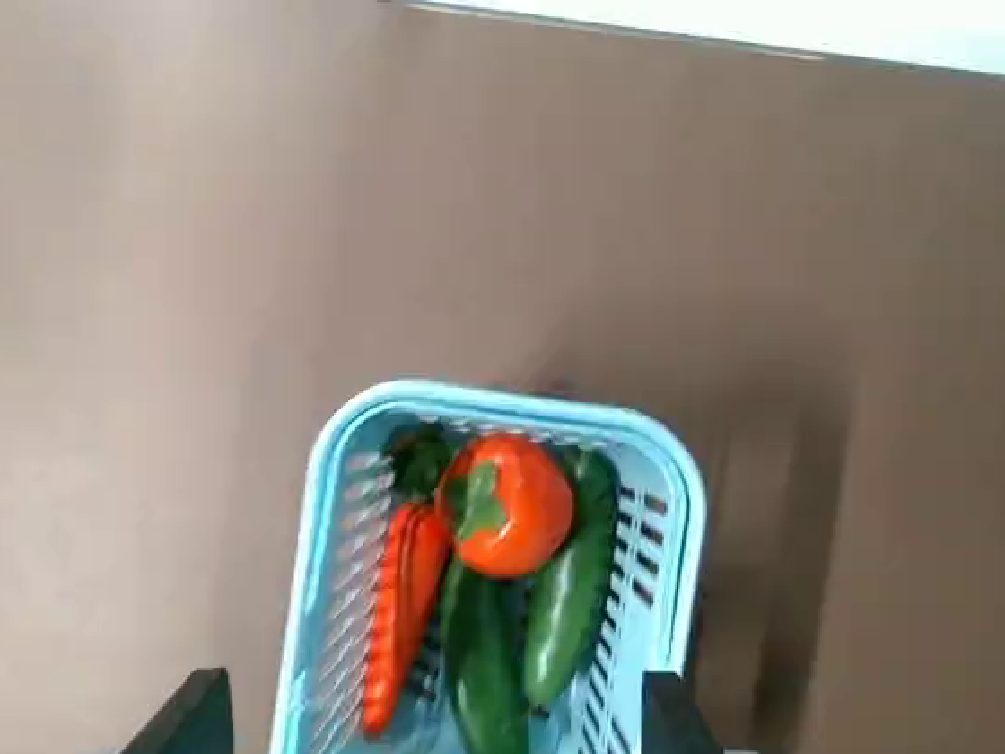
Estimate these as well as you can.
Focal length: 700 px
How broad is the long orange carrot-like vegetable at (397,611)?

0.037 meters

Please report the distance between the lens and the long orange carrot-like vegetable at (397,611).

0.466 meters

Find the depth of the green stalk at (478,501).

0.425 meters

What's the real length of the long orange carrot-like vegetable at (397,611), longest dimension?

0.168 meters

